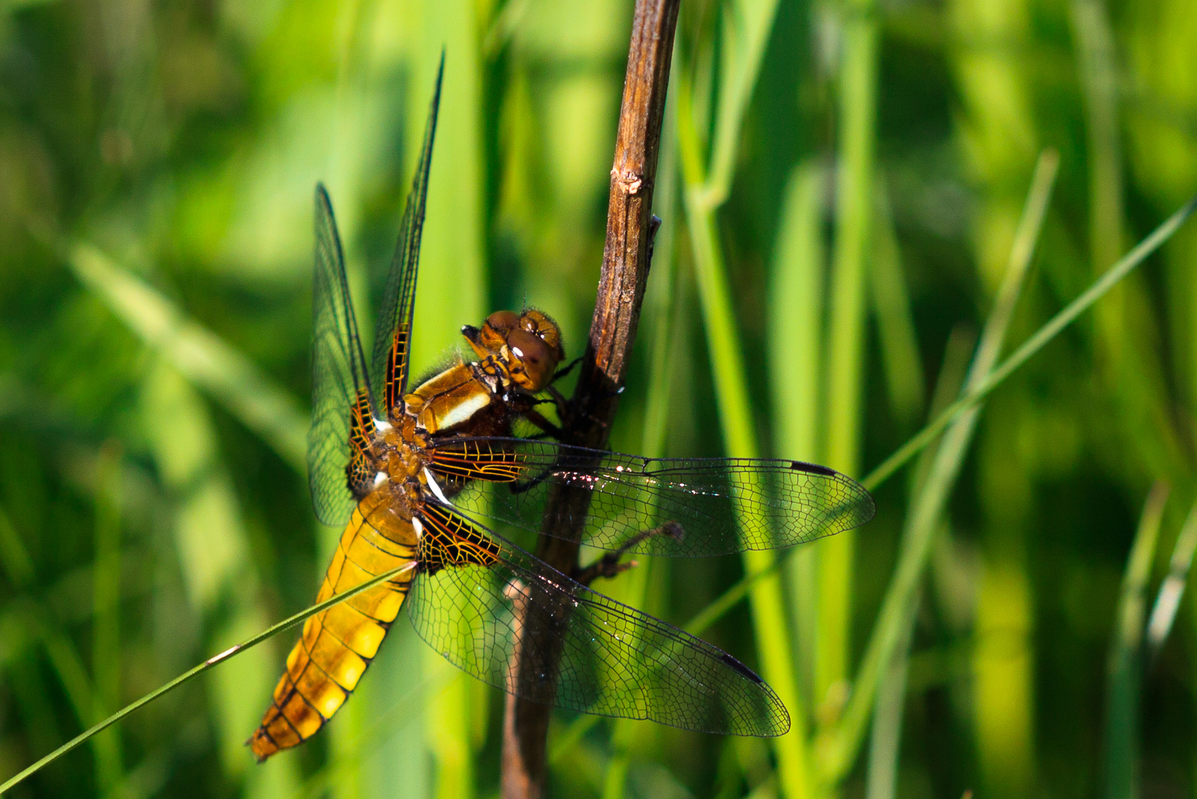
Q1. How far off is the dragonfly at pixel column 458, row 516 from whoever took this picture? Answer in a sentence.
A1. The range from the camera to the dragonfly at pixel column 458, row 516 is 3.4 inches.

